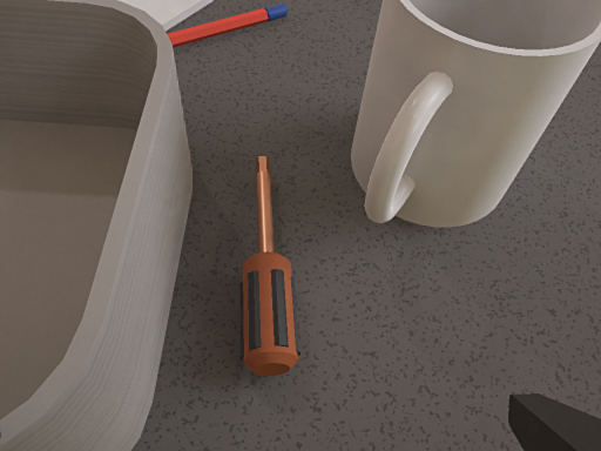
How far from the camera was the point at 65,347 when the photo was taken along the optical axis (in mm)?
191

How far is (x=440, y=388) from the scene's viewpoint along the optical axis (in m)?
0.194

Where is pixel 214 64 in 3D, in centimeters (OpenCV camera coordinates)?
(-4.9, -9.2, 29.2)

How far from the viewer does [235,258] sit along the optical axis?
220 mm

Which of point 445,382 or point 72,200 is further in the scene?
point 72,200

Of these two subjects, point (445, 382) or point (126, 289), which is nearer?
point (126, 289)

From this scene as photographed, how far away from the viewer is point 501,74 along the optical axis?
0.166 m

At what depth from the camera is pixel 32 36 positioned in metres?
0.214

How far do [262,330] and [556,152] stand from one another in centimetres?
18.8

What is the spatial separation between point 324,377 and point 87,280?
0.102 meters

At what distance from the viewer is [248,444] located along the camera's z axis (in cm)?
17.8

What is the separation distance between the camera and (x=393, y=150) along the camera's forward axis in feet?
0.543

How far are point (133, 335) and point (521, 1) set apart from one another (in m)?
0.200

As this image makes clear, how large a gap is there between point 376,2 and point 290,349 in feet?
0.825

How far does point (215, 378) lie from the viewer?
19.0 centimetres

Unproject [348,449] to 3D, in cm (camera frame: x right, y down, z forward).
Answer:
(1.7, 7.8, 17.9)
